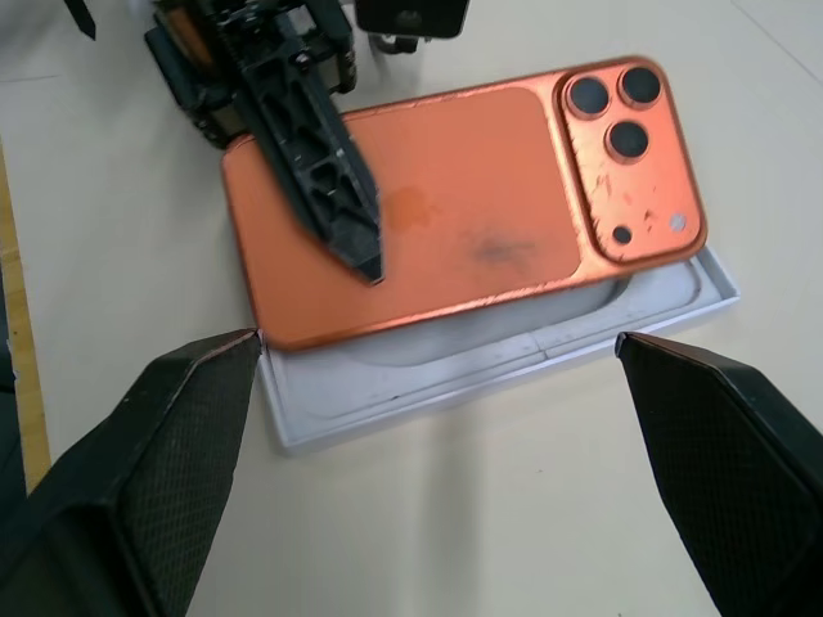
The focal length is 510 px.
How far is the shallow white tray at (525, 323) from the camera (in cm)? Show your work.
Physical size: about 19.0 cm
Opposite edges: (269, 403), (719, 263)
Size in the image = sqrt((719 - 269)^2 + (403 - 263)^2) = 471 px
Depth = focal length * physical size / size in the image = 510 * 19.0 / 471 = 20.6 cm
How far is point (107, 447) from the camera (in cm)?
5.7
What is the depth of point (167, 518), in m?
0.061
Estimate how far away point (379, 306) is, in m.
0.167
